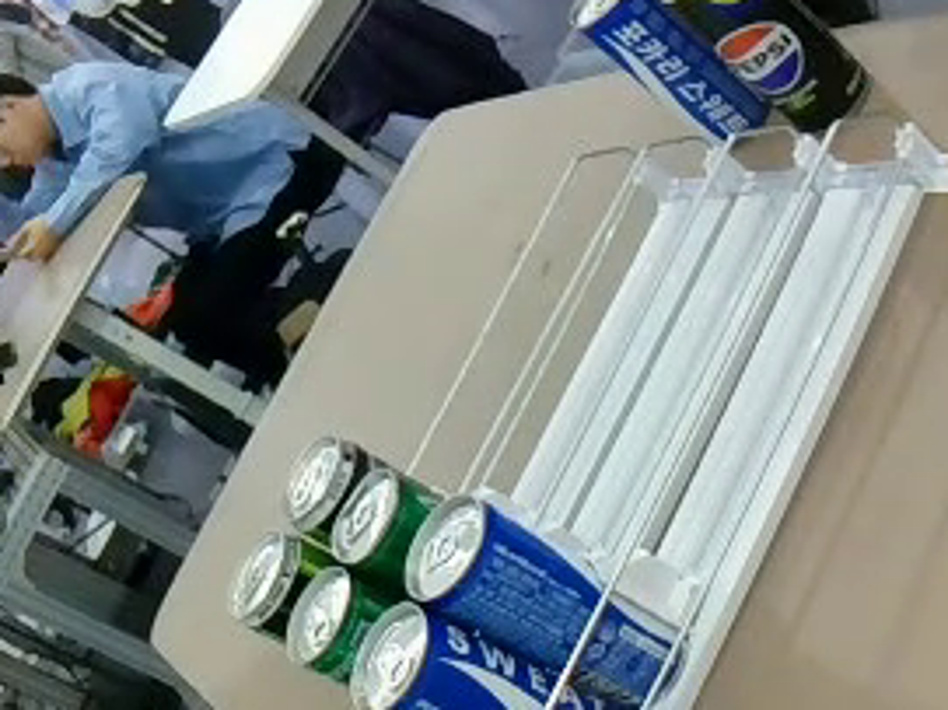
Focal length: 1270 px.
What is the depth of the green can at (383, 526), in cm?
61.7
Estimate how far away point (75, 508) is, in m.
3.345
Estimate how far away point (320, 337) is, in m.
1.199
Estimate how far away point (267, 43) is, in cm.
225.4
